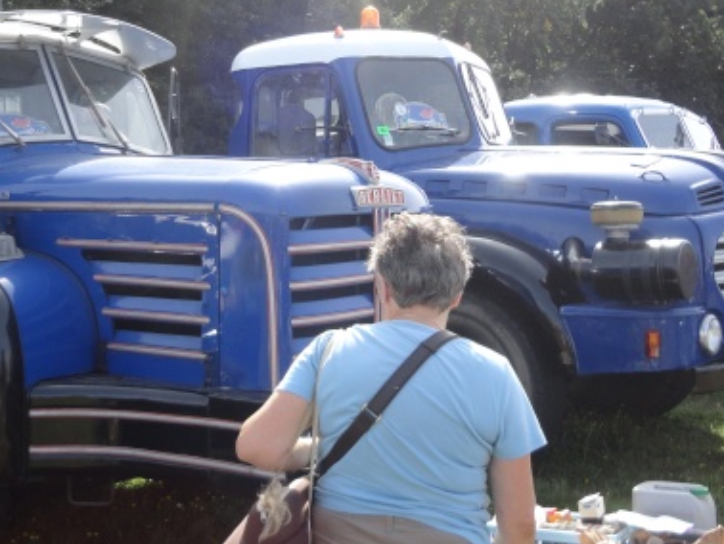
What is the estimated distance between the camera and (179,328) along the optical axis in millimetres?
4587

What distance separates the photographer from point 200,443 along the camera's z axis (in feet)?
14.0

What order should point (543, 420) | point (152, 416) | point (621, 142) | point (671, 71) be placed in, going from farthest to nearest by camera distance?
point (671, 71) > point (621, 142) > point (543, 420) > point (152, 416)

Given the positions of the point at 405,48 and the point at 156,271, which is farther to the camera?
the point at 405,48

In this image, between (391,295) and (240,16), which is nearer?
(391,295)

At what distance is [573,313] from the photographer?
648 cm

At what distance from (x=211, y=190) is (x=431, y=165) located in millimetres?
2890

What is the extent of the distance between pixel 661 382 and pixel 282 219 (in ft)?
9.97

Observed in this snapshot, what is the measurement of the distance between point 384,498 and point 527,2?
61.9 ft

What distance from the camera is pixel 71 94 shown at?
5.49 meters

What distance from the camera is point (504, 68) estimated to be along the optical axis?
22940mm

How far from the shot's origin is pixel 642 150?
747 centimetres

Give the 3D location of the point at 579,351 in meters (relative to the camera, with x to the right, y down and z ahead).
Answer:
(1.08, 0.40, 6.46)

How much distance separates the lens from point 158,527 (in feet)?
18.6

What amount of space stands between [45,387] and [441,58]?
153 inches

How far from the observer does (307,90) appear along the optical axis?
726 centimetres

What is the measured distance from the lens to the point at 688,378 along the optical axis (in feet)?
21.3

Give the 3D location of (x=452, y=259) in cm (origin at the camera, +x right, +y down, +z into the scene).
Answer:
(19, -3, 272)

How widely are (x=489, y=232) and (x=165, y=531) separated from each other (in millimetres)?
2453

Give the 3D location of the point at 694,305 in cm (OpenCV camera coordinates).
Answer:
(166, 16, 652)

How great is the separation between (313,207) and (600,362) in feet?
8.07

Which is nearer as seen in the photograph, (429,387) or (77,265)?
(429,387)

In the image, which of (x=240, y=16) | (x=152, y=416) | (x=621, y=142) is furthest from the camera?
(x=240, y=16)
